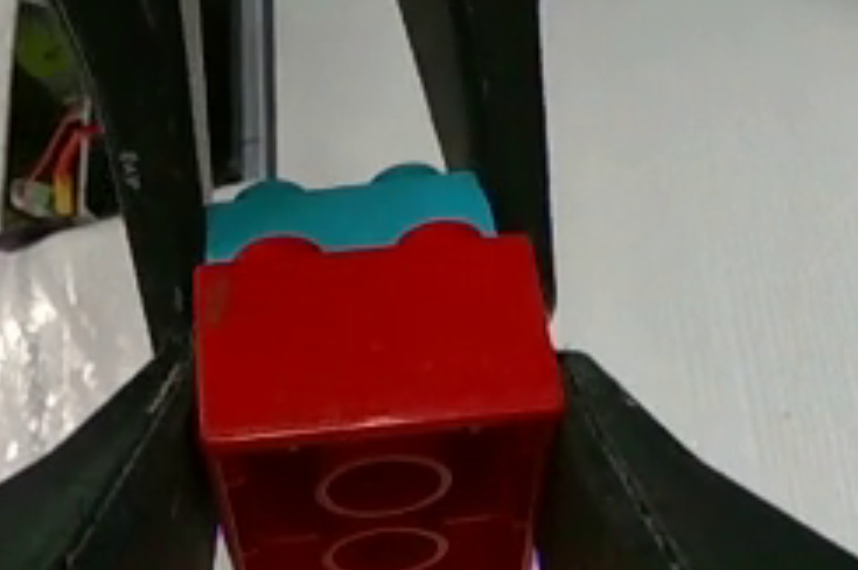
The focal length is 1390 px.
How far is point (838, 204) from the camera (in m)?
0.44
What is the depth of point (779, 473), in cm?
41.2
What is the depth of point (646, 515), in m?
0.09
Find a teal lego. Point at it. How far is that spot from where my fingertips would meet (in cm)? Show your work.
Where the fingertips would meet: at (377, 376), depth ~ 14.9 cm
Teal lego: at (348, 208), depth ~ 14.6 cm
Ahead = object depth - fingertip depth = 14.6 - 14.9 = -0.3 cm
Right of the fingertips ~ -0.3 cm
Down from the fingertips ~ -1.8 cm
Straight-line distance = sqrt(ahead**2 + right**2 + down**2) = sqrt((-0.3)**2 + (-0.3)**2 + (-1.8)**2) = 1.8 cm
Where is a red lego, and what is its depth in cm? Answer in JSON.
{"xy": [372, 452], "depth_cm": 12.1}
